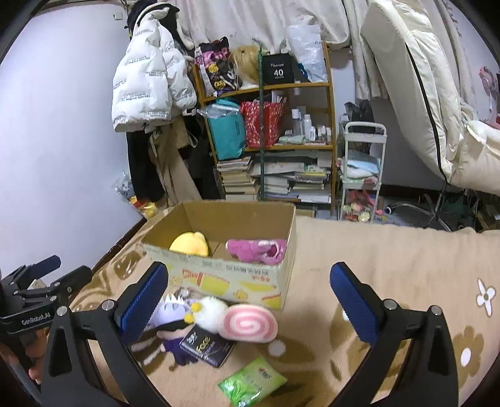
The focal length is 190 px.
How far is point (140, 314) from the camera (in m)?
0.066
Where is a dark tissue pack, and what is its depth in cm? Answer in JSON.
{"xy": [208, 346], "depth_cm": 21.6}
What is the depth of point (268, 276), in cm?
22.9
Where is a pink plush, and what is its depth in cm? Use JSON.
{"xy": [256, 250], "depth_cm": 32.6}
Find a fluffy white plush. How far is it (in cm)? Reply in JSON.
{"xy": [209, 310], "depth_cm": 24.9}
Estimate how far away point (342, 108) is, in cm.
96.3
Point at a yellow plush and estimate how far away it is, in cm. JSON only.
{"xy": [191, 244], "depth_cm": 36.2}
